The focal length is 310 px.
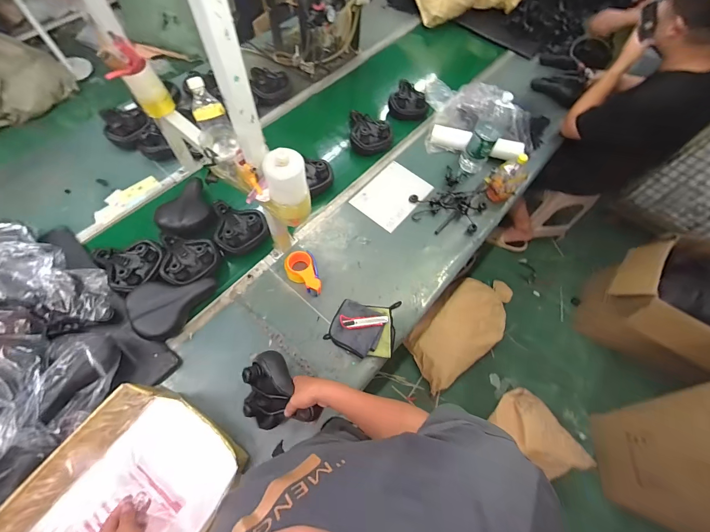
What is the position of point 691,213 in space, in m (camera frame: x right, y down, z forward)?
(2.106, -0.330, 1.953)

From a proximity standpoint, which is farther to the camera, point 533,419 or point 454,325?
point 454,325

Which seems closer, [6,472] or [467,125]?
[6,472]

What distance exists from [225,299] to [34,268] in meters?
0.52

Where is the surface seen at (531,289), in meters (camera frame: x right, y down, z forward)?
(1.078, 0.144, 1.906)

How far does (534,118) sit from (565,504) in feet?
5.67

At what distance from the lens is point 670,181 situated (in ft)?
6.19

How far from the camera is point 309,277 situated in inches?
39.96

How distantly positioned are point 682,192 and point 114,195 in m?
3.01

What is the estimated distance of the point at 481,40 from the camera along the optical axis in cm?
191.9

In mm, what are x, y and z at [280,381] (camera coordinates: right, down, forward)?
(-179, 280, 755)

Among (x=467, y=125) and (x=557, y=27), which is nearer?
(x=467, y=125)

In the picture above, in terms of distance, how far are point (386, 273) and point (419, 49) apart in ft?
5.13

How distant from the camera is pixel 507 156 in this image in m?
1.19

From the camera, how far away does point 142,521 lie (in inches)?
23.80

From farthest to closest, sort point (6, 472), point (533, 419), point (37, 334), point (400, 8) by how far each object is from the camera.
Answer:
point (400, 8), point (533, 419), point (37, 334), point (6, 472)

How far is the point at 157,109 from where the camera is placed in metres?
0.93

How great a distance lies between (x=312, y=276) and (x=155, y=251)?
51.0cm

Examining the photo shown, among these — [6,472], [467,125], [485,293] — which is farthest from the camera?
[485,293]

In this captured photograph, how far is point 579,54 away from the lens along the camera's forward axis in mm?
1730

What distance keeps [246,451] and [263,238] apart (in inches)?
25.57

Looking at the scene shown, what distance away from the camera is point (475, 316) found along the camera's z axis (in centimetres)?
155.5

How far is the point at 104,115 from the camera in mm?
1294
